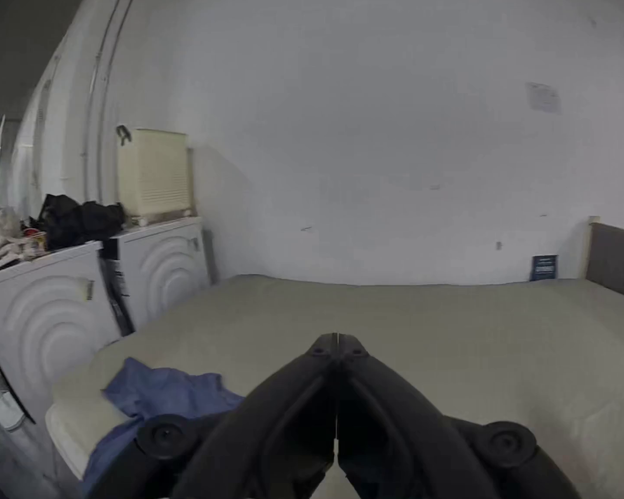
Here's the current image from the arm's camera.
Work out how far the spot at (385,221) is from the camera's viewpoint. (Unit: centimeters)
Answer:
112.5 cm
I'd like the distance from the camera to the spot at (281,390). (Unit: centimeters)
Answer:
7.5 cm
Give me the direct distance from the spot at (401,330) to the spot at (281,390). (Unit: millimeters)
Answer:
751 mm
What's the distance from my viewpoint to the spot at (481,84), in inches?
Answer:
32.2 in
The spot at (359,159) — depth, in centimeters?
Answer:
109.4 cm
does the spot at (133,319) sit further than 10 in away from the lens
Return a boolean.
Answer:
true
